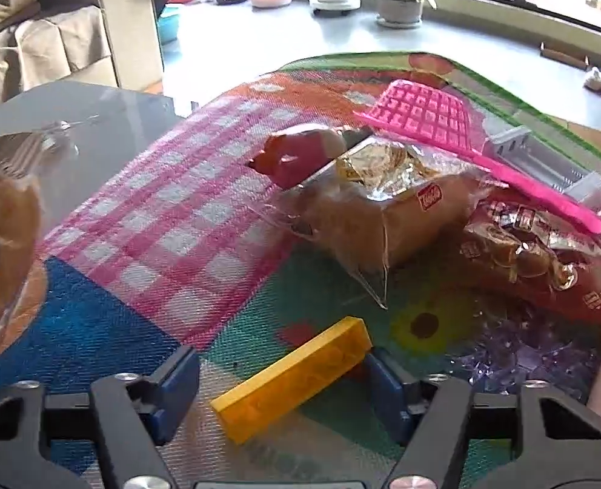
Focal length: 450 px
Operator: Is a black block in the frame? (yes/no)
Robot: no
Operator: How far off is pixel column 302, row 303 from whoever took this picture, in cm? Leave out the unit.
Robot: 19.1
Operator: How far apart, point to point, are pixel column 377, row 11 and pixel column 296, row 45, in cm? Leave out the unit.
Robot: 72.5
